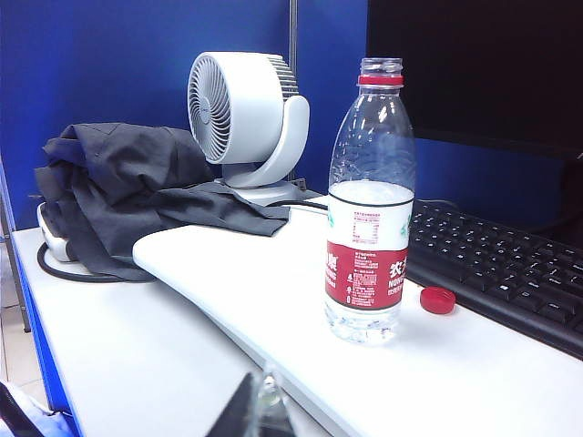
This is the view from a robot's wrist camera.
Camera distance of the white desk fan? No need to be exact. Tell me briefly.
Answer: Looks like 27 in.
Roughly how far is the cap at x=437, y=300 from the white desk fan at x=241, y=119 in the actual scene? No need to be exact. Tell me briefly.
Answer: About 17 in.
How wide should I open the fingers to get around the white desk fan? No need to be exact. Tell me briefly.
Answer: 9 in wide.
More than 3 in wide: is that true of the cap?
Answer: no
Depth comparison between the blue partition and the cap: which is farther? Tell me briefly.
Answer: the blue partition
